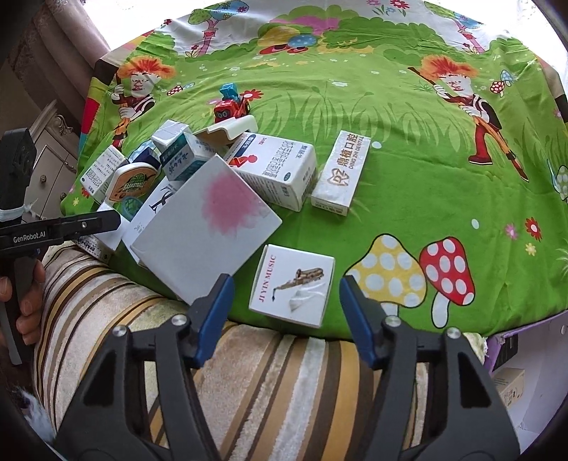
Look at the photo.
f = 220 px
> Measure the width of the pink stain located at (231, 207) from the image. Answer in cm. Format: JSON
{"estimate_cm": 4}
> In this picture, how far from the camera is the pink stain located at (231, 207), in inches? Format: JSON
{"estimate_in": 5}
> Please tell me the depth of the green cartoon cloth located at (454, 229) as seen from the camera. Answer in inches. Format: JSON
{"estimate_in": 6}
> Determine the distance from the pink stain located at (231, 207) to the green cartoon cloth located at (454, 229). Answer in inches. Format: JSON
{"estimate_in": 7}
